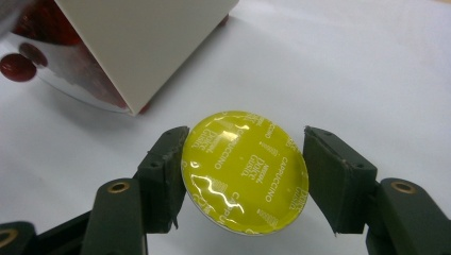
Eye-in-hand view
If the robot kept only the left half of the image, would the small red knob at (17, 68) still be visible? Yes
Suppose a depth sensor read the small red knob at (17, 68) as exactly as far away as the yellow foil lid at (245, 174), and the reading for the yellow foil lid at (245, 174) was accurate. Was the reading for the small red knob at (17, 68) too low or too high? Too low
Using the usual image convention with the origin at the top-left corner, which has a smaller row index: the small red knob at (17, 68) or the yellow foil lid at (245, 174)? The small red knob
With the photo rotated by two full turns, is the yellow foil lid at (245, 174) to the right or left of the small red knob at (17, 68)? Right
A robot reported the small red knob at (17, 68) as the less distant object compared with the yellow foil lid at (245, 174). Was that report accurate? No
